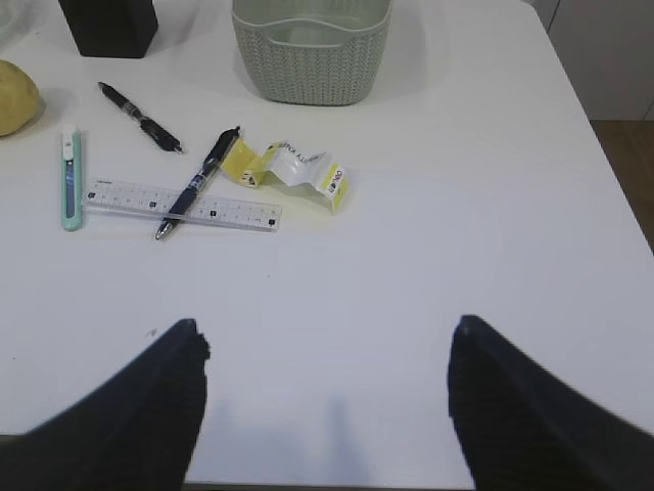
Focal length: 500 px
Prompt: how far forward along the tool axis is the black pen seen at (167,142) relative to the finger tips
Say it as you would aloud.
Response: thirty-seven centimetres

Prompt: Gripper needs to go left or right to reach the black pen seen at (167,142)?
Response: left

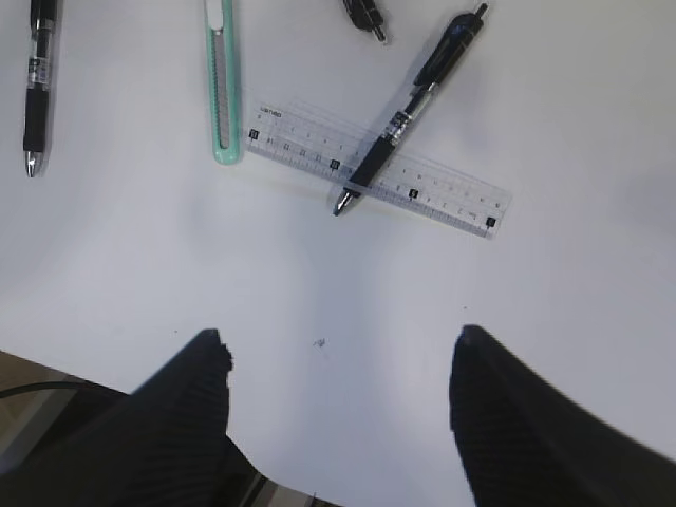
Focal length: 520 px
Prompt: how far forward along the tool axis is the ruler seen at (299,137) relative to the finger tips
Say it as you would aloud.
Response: twenty centimetres

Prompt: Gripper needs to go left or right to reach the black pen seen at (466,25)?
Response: right

